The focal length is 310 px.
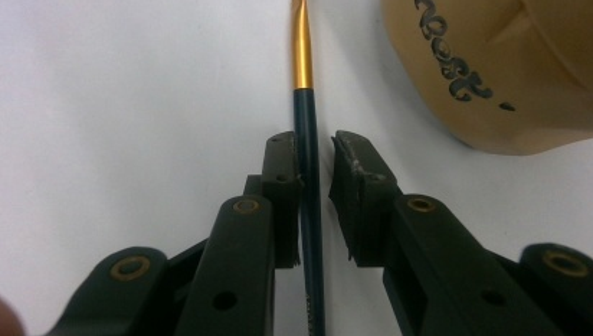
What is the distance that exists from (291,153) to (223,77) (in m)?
0.049

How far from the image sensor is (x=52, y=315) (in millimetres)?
116

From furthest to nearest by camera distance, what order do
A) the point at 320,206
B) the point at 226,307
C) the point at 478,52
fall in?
the point at 320,206, the point at 478,52, the point at 226,307

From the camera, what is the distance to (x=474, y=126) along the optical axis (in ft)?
0.309

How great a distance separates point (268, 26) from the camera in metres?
0.117

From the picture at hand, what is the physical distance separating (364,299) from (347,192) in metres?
0.052

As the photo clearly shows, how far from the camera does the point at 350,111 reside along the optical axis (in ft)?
0.382

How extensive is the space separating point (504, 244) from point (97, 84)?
0.536 ft

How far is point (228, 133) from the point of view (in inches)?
4.58

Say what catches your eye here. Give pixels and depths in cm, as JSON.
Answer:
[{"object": "tan holder", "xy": [494, 68], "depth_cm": 7.2}]

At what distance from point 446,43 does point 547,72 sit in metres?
0.026

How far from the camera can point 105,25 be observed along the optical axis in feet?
0.384

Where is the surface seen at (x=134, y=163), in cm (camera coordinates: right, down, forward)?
(-6.1, -0.2, 11.6)

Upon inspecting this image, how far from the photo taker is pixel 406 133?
0.116m

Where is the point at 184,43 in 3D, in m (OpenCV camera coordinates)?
(-0.042, -0.047, 0.117)

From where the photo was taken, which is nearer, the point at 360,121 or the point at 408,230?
the point at 408,230

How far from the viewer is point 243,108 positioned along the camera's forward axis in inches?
4.58

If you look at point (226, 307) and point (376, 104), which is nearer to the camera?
point (226, 307)
